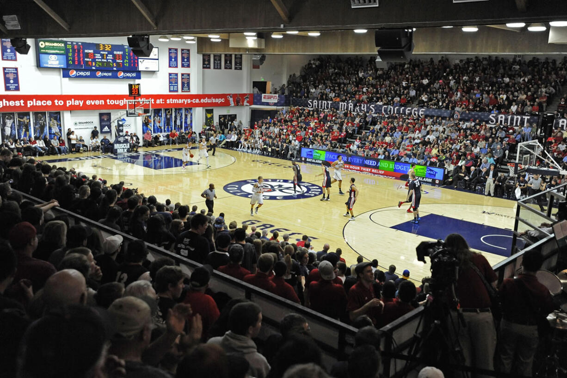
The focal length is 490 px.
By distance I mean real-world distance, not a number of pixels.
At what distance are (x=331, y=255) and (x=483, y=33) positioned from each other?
18.7 metres

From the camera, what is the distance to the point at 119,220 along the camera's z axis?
26.1 feet

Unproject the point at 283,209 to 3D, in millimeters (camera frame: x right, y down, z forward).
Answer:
(-8, 743, 18062)

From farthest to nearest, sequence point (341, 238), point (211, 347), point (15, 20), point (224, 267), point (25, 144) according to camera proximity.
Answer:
point (25, 144) > point (341, 238) > point (15, 20) > point (224, 267) > point (211, 347)

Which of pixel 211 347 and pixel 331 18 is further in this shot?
pixel 331 18

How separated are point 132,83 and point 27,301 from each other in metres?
30.6

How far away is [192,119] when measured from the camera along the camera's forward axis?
3638 cm

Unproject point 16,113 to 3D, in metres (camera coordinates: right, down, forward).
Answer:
(-14.92, -4.21, 27.64)

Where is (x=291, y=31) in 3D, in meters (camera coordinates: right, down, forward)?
(0.13, -2.50, 7.87)

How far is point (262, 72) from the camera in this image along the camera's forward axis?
39.2 metres

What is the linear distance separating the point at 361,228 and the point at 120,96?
21268mm

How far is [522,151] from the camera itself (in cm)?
2092

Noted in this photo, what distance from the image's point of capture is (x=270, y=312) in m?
4.56

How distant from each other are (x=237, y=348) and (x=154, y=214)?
5031mm

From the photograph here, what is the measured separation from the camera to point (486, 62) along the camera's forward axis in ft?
97.7

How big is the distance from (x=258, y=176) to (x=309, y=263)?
625 inches

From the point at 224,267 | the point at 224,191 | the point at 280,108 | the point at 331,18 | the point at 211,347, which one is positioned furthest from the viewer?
the point at 280,108

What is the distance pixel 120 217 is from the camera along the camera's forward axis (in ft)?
26.5

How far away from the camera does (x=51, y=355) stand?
5.88ft

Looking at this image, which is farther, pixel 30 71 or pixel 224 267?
pixel 30 71

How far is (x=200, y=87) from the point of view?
3606 cm

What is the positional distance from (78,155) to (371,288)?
26388 millimetres

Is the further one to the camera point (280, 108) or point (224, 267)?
point (280, 108)
